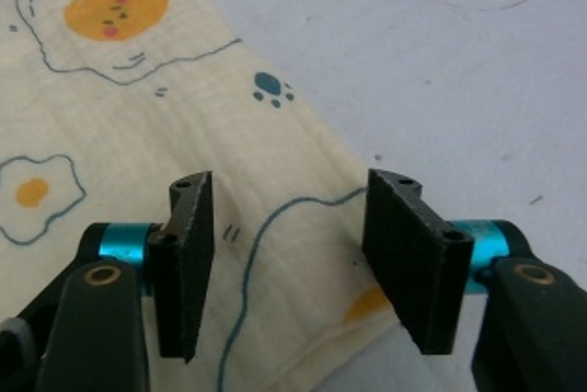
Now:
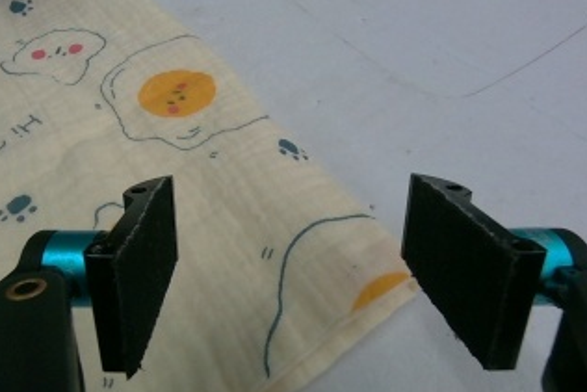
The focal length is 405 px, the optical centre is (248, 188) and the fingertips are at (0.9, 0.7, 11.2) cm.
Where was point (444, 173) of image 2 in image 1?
[477, 111]
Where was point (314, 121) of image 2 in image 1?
[302, 44]
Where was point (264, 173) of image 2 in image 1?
[231, 122]
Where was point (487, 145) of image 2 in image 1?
[535, 72]
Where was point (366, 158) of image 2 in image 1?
[371, 94]
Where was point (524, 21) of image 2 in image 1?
out of view
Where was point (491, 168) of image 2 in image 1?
[542, 102]
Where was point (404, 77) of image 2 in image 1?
out of view
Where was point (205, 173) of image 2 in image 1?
[149, 117]
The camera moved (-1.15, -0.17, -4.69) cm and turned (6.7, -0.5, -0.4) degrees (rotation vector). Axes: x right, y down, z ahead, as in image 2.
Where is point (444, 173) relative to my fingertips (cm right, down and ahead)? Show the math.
Match in image 1: (477, 111)
Lens distortion: small
Corrected for the turn = (477, 111) rotated by (-6.7, 0.5, 0.4) degrees = (479, 161)
Shift in x = 479 - 444 = 35 px
Pixels from centre = 479 - 248 = 231 px
Depth = (focal length * move right - pixels from centre * move ahead) / shift = (405 * (-1.15) - 231 * (-4.69)) / 35 = (-465.75 - (-1083.39)) / 35 = 617.64 / 35 = 17.6 cm
Right of the camera = (x - centre x) * depth / focal length = (444 - 248) * 17.6 / 405 = 8.5 cm
Down from the camera = (y - centre y) * depth / focal length = (173 - 188) * 17.6 / 405 = -0.7 cm
From the fingertips = (right, down, depth) - fingertips = (8.5, -0.7, 17.6) - (0.9, 0.7, 11.2) = (7.6, -1.4, 6.4) cm
Between the fingers? no
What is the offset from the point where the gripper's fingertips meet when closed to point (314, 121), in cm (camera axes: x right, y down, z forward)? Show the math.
Match in image 1: (302, 44)
Lens distortion: small
Corrected for the turn = (302, 44) rotated by (-6.7, 0.5, 0.4) degrees = (305, 96)
Shift in y = 96 - 121 = -25 px
Pixels from centre = 96 - 188 = -92 px
Depth = (focal length * move down - pixels from centre * move ahead) / shift = (405 * (-0.17) - (-92) * (-4.69)) / (-25) = (-68.85 - 431.48) / (-25) = -500.33 / (-25) = 20.0 cm
Right of the camera = (x - centre x) * depth / focal length = (314 - 248) * 20.0 / 405 = 3.3 cm
Down from the camera = (y - centre y) * depth / focal length = (121 - 188) * 20.0 / 405 = -3.3 cm
From the fingertips = (right, down, depth) - fingertips = (3.3, -3.3, 20.0) - (0.9, 0.7, 11.2) = (2.4, -4.0, 8.8) cm
Between the fingers? no
